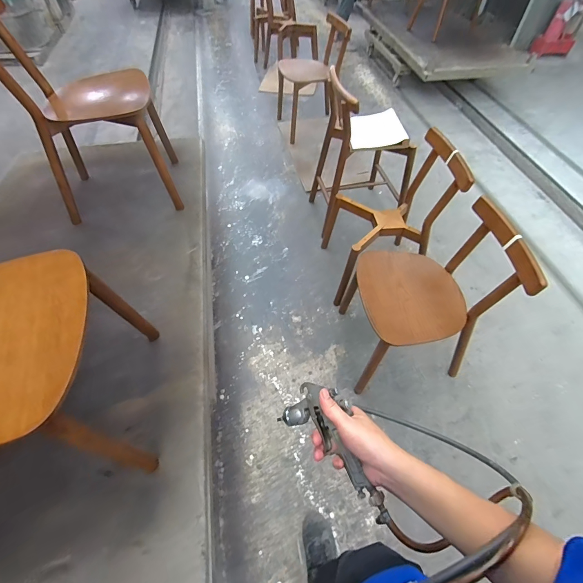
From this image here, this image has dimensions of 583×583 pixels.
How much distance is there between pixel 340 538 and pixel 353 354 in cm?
74.7

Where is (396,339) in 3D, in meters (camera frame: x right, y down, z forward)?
(0.389, 0.170, 1.179)

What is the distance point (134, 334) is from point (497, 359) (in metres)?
1.73

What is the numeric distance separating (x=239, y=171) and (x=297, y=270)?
113.7 cm

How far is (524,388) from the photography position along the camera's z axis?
1613 mm

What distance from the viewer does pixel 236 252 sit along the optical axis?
2.10 meters

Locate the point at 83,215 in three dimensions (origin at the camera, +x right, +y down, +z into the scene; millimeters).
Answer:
(-1059, -395, 1657)

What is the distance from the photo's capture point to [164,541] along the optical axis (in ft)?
2.93

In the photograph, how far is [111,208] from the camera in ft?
5.48

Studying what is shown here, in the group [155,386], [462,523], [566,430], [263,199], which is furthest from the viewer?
[263,199]

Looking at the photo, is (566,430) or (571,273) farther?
(571,273)

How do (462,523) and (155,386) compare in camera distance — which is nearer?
(462,523)

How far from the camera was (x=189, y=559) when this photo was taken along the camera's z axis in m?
0.89

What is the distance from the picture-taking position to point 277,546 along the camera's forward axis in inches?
49.28

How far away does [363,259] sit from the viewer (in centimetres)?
132.8

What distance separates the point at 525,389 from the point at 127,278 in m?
1.98

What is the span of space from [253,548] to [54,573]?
616 mm

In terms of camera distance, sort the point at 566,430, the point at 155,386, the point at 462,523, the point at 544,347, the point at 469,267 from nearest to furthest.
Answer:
the point at 462,523
the point at 155,386
the point at 566,430
the point at 544,347
the point at 469,267

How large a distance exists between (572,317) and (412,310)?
1.26m

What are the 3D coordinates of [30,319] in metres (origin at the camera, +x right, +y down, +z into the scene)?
(-0.566, 0.057, 0.721)

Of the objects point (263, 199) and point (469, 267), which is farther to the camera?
point (263, 199)

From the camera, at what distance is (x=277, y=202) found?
240.1cm

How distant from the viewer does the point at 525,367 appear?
5.456 ft
